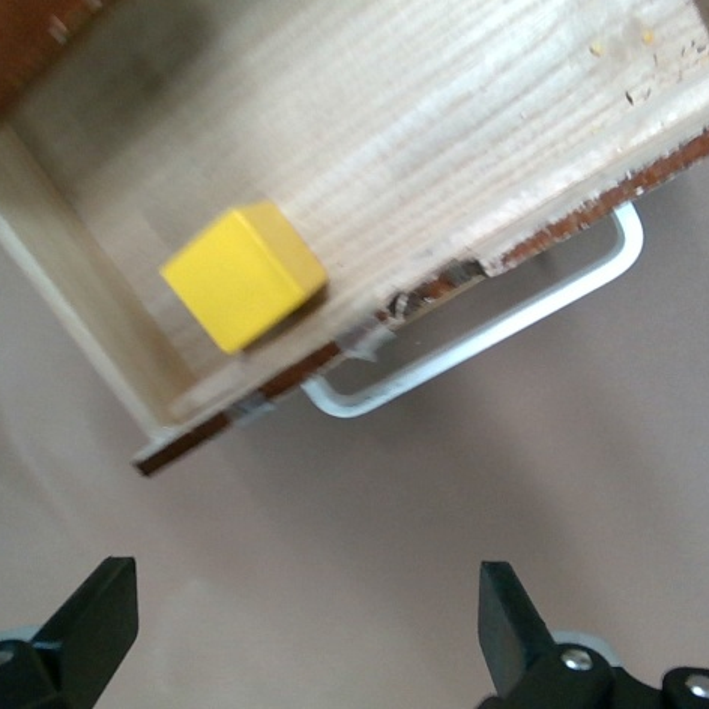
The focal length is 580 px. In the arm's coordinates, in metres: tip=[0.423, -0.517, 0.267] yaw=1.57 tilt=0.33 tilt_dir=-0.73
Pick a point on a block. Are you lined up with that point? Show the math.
Block: pixel (242, 274)
Where the gripper would land: (381, 397)
Gap right in the image ≈ -0.058 m
Gap up in the image ≈ 0.064 m
Image right, in the arm's axes = (cos(yaw), sin(yaw)) = (cos(1.57), sin(1.57)) = (0.001, 1.000)
Image up, in the arm's axes = (-sin(yaw), cos(yaw)) = (-1.000, 0.001)
Move = gap right · image right + gap up · image up = -0.058 · (0.001, 1.000) + 0.064 · (-1.000, 0.001) = (-0.064, -0.058) m
New position = tip + move = (0.423, -0.517) + (-0.064, -0.058) = (0.359, -0.575) m
Length of the move = √((-0.064)² + (-0.058)²) = 0.086 m
Lined up (within 0.02 m)? 0.086 ≥ 0.02, so no
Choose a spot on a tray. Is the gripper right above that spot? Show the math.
Tray: pixel (461, 123)
Where the gripper would land: (381, 397)
Gap right in the image ≈ 0.032 m
Gap up in the image ≈ 0.125 m
Image right, in the arm's axes = (cos(yaw), sin(yaw)) = (cos(1.57), sin(1.57)) = (0.001, 1.000)
Image up, in the arm's axes = (-sin(yaw), cos(yaw)) = (-1.000, 0.001)
Move = gap right · image right + gap up · image up = 0.032 · (0.001, 1.000) + 0.125 · (-1.000, 0.001) = (-0.125, 0.032) m
New position = tip + move = (0.423, -0.517) + (-0.125, 0.032) = (0.298, -0.485) m
Length of the move = √((-0.125)² + 0.032²) = 0.129 m
Lined up (within 0.02 m)? 0.129 ≥ 0.02, so no
